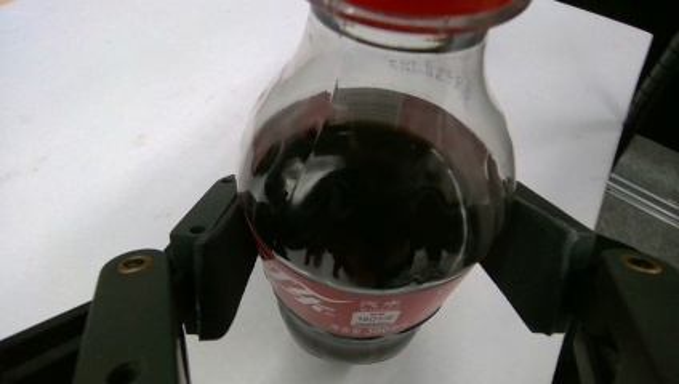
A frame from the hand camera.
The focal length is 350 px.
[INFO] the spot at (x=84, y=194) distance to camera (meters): 0.208
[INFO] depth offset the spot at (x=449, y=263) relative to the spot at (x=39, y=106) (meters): -0.176
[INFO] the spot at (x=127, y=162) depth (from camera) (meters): 0.223
